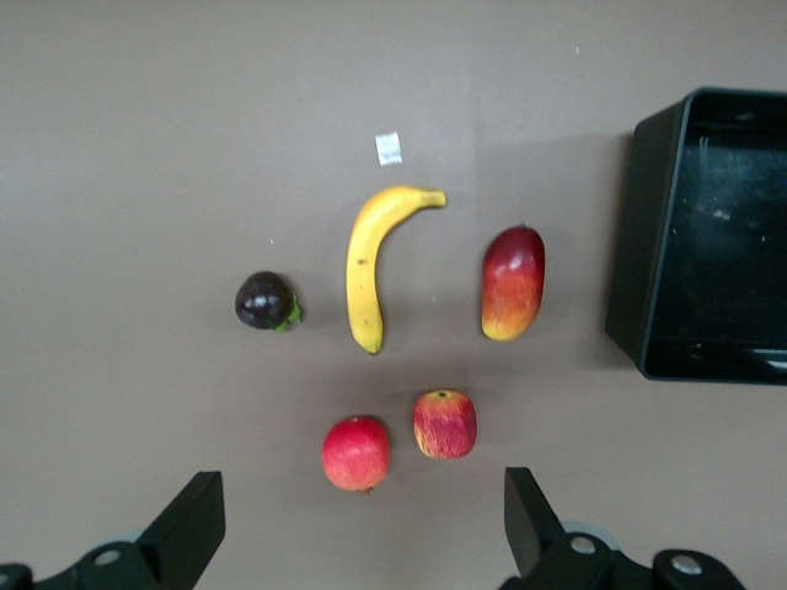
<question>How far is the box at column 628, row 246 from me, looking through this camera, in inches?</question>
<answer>18.6</answer>
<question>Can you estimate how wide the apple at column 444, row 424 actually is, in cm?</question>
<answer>7.0</answer>
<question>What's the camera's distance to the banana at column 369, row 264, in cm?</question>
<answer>49.7</answer>
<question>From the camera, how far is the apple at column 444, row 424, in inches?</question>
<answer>19.7</answer>
